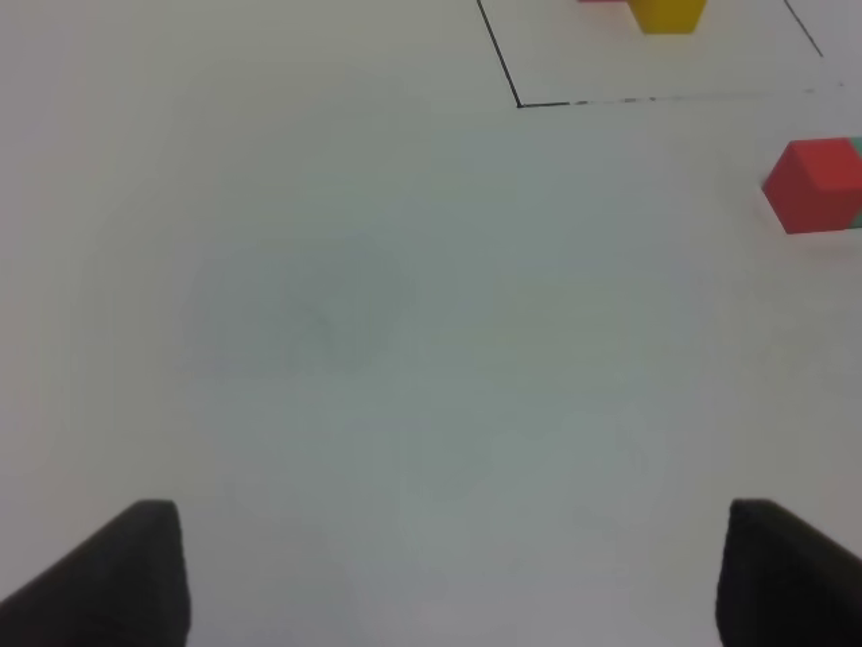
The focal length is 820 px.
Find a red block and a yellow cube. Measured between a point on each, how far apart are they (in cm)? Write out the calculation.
Red block: pixel (812, 189), depth ~ 47.3 cm
Yellow cube: pixel (683, 19), depth ~ 58.5 cm
Difference in the image plane ~ 14.3 cm
Depth difference = 58.5 - 47.3 = 11.2 cm
Straight-line distance = sqrt(difference in the image plane**2 + depth difference**2) = sqrt(14.3**2 + 11.2**2) = 18.2 cm
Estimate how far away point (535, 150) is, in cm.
50.8
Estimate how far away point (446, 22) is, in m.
0.573
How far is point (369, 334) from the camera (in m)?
0.419
